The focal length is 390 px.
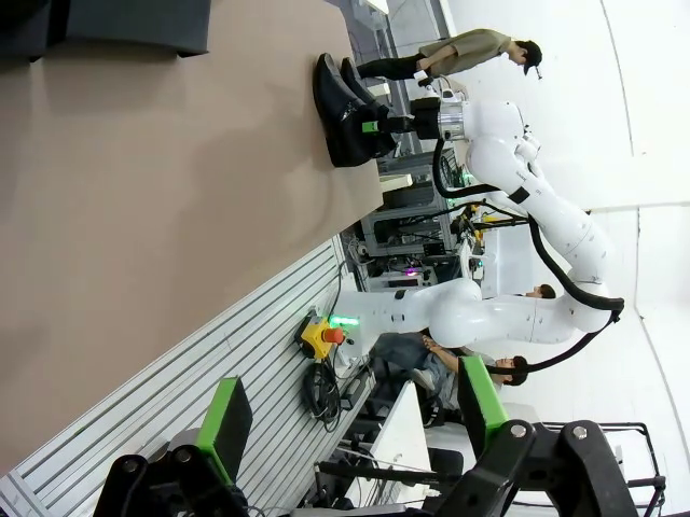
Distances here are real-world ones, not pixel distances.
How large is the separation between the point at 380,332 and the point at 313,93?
62.2cm

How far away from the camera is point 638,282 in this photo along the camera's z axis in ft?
11.22

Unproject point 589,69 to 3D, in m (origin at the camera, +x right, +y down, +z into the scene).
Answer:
(2.246, -1.807, 2.800)

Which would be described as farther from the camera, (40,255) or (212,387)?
(212,387)

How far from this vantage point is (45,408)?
0.30m

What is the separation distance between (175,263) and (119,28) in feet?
0.99

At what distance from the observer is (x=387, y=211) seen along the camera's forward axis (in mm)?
2681

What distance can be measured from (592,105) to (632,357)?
2447 millimetres

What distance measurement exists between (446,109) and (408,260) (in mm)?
2230

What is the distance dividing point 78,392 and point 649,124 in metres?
4.22

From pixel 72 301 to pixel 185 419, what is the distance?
1.192ft

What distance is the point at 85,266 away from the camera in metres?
0.36

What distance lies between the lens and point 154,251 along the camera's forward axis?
449 millimetres

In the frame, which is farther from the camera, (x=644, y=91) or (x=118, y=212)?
(x=644, y=91)

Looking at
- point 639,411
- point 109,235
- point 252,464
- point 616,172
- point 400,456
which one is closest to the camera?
point 109,235

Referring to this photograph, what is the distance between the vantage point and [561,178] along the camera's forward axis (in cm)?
329.6

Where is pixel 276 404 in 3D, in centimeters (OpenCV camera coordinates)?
(-15.8, 31.9, 85.1)

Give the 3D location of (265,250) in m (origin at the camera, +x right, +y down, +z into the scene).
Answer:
(-0.134, -0.025, 0.649)

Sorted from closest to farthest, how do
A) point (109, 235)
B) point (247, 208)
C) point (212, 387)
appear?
point (109, 235), point (247, 208), point (212, 387)

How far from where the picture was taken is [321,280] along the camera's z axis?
105.3cm

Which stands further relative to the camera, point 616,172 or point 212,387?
point 616,172

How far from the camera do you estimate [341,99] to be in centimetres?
80.7

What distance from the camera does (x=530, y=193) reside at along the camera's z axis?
0.72 metres
